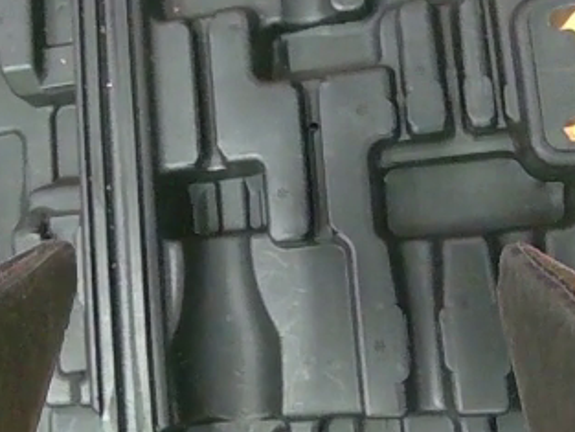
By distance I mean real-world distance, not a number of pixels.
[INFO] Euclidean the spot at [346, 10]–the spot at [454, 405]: 0.130m
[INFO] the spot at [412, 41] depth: 0.219m
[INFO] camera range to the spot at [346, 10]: 0.234m
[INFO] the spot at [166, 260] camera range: 0.234m
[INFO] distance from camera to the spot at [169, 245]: 0.234m
